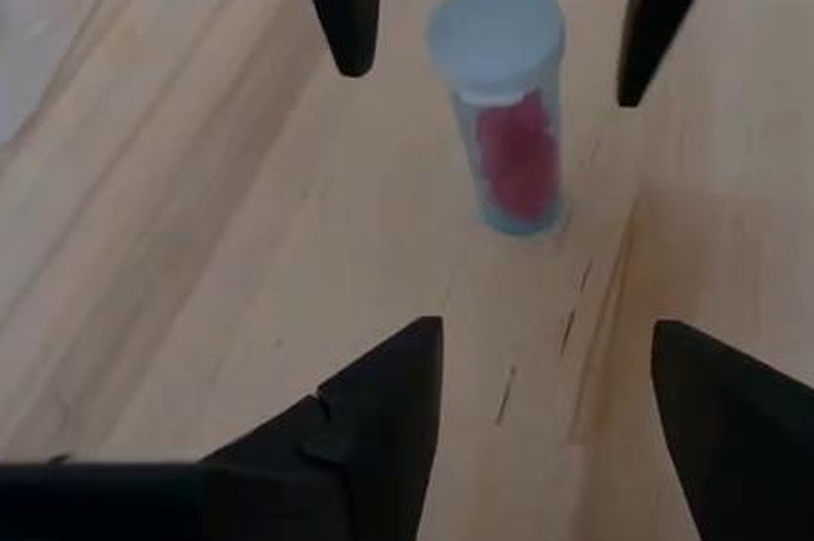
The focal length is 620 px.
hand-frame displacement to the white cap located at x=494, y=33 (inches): left by 0, up by 2, forward by 1
